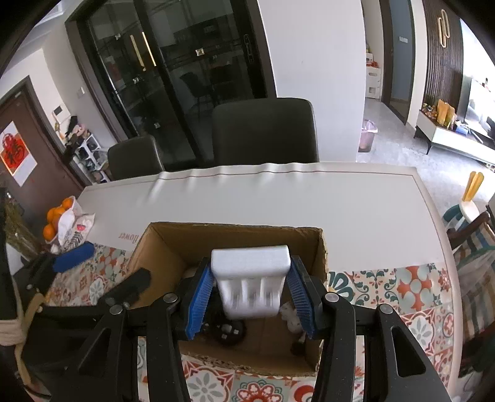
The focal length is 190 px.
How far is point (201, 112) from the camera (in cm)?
134.1
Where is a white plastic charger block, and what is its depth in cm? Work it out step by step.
Location: (252, 278)
Opposite edges: (217, 284), (284, 281)
Size in the image = sqrt((284 - 217)^2 + (284 - 281)^2) = 67 px
Actual size: about 4.2 cm
Distance from the camera = focal length * actual size / size in the image = 190 * 4.2 / 67 = 11.9 cm
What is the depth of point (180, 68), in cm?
103.3
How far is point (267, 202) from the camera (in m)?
0.43
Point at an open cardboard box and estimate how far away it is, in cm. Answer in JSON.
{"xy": [232, 229], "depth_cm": 21.7}
